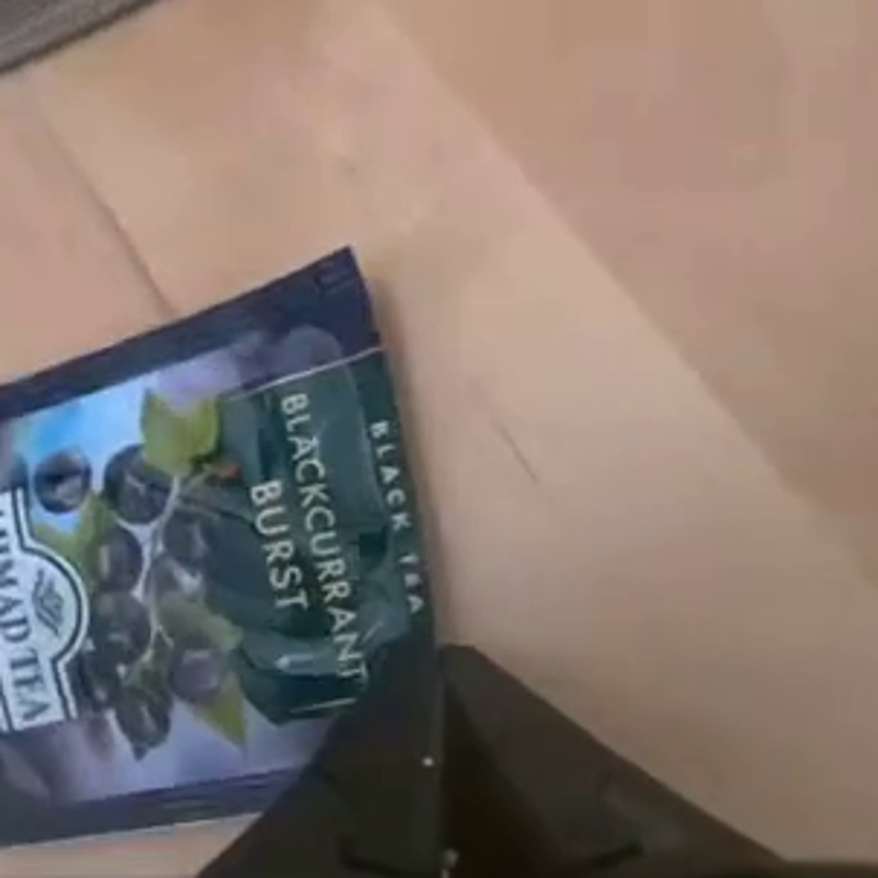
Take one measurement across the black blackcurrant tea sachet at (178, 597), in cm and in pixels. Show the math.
Physical size: about 6.5 cm
Edges: (132, 340), (218, 817)
Size in pixels = sqrt((218 - 132)^2 + (817 - 340)^2) = 485 px
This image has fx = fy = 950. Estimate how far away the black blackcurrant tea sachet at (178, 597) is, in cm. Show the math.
Distance from the camera = focal length * physical size / size in pixels = 950 * 6.5 / 485 = 12.7 cm
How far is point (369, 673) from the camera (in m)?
0.11
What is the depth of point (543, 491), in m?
0.11
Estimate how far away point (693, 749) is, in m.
0.10
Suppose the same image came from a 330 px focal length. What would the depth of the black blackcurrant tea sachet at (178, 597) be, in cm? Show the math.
Distance from the camera = focal length * physical size / size in pixels = 330 * 6.5 / 485 = 4.4 cm
